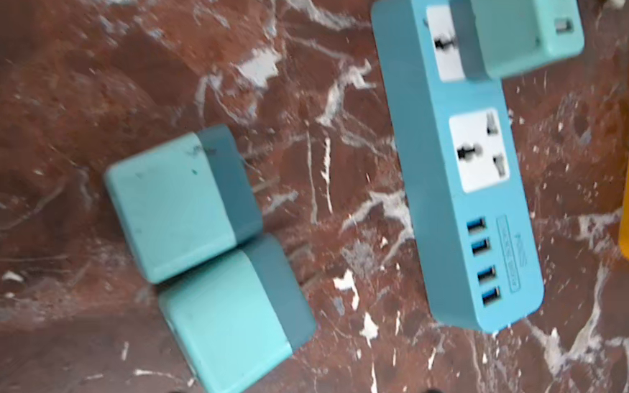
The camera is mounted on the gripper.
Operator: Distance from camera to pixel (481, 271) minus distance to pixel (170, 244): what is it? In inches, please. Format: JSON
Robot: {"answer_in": 2.6}
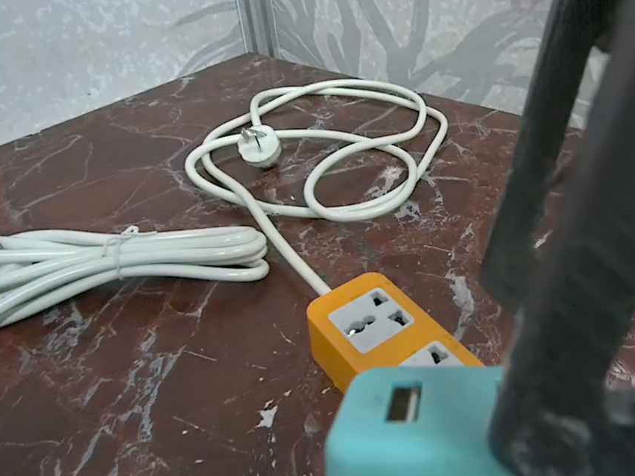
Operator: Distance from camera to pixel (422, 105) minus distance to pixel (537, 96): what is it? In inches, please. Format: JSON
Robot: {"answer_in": 16.5}
